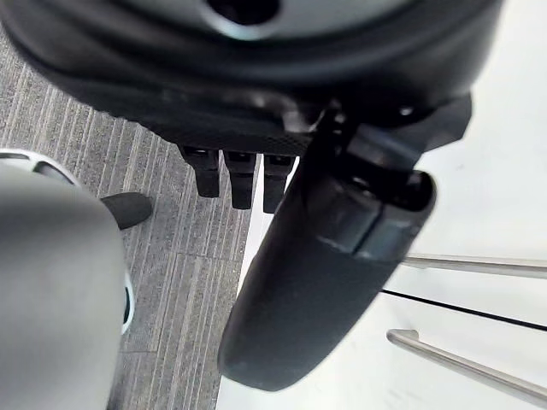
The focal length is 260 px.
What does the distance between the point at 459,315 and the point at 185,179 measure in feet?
1.858

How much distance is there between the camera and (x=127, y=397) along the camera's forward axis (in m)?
0.533

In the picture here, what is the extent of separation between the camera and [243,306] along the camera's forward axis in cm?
7.0

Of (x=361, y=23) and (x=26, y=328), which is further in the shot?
(x=26, y=328)

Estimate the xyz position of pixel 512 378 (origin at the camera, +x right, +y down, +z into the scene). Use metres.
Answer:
(0.118, 0.086, 0.132)

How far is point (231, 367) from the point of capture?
0.080 meters

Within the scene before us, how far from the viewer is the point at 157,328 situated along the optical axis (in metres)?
0.563

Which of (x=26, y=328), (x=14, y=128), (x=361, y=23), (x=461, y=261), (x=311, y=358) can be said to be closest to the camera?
(x=361, y=23)

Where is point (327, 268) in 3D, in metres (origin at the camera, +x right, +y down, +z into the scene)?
(0.009, 0.012, 0.056)

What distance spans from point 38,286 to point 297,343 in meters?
0.122

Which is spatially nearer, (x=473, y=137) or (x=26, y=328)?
(x=26, y=328)

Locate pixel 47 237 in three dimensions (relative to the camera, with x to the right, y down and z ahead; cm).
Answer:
(-11.4, 1.1, 12.4)

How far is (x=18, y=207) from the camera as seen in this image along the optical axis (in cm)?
11.6

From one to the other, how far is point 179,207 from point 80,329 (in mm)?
487

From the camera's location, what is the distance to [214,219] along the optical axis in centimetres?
62.3

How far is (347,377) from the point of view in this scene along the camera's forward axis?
0.270 metres

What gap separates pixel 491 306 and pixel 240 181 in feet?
0.569

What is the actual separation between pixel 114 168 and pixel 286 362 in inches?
23.61

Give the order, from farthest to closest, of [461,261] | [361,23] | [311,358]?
[461,261] → [311,358] → [361,23]

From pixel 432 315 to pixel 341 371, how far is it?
135mm

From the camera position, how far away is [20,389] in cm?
10.0

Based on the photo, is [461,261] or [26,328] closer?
[26,328]

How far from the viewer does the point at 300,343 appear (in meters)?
0.068
